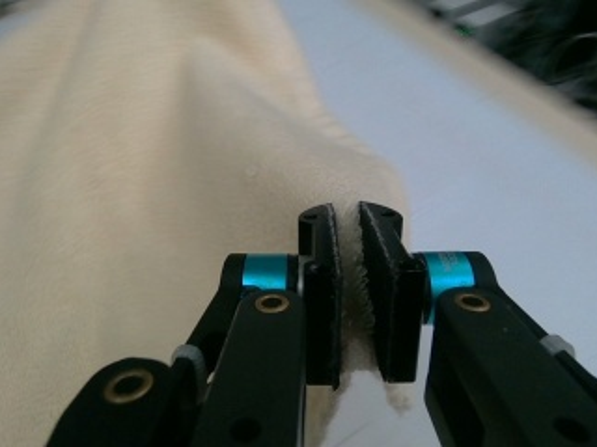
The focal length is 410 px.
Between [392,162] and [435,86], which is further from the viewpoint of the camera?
[435,86]

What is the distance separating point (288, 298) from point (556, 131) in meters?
0.361

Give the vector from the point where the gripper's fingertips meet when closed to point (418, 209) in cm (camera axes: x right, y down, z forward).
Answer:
(7.6, -1.6, 17.7)

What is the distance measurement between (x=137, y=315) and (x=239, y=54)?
6.40 inches

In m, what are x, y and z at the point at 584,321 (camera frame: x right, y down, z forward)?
(0.169, 0.058, 0.236)

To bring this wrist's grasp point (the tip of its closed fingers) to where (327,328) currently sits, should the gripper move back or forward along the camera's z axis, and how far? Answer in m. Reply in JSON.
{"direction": "back", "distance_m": 0.030}

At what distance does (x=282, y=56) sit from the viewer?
241 mm

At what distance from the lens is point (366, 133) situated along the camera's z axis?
34.0 centimetres

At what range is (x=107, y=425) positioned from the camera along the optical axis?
0.161 ft

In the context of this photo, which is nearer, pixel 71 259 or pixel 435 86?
pixel 71 259

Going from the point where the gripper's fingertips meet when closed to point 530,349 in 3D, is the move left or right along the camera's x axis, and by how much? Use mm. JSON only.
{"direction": "right", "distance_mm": 23}

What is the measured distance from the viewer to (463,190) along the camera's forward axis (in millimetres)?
299

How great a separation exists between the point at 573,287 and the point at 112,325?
0.909 feet

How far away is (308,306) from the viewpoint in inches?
3.20

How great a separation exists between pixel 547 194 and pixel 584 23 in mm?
1454

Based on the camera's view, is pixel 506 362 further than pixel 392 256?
No

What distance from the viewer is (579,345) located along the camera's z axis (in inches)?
8.93

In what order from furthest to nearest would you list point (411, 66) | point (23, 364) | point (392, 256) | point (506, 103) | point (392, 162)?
point (411, 66) > point (506, 103) > point (392, 162) > point (23, 364) > point (392, 256)

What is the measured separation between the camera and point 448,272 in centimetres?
8.1

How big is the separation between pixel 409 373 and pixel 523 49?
5.880 feet

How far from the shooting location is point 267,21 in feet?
0.815

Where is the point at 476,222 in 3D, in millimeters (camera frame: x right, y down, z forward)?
(125, -1, 282)

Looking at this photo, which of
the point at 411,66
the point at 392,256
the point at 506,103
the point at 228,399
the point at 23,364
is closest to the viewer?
the point at 228,399

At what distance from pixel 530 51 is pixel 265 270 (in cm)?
177.8

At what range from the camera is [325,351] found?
0.270 ft

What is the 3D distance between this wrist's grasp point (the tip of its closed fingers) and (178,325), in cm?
14.0

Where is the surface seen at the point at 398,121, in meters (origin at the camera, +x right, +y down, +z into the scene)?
(0.086, -0.088, 0.349)
